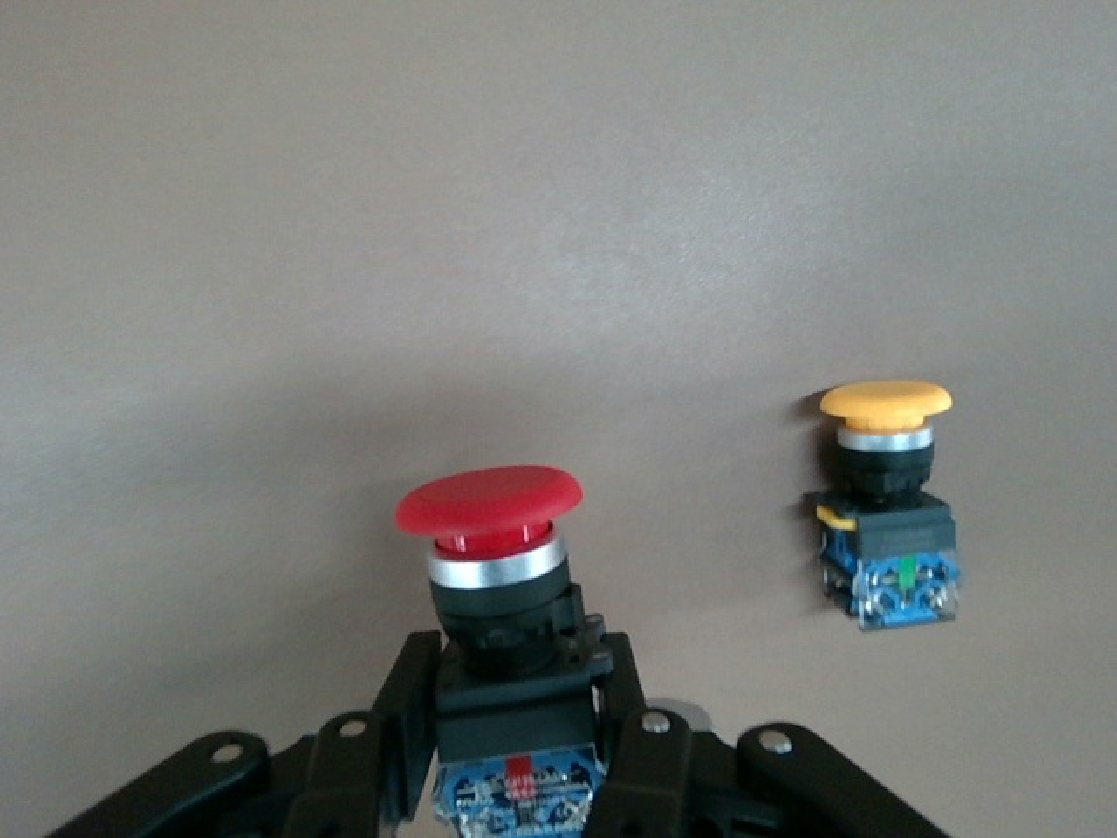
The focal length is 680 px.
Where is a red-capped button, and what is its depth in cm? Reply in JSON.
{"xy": [486, 514], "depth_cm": 12.8}
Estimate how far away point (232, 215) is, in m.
0.216
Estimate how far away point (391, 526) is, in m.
0.232
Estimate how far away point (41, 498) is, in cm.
22.2
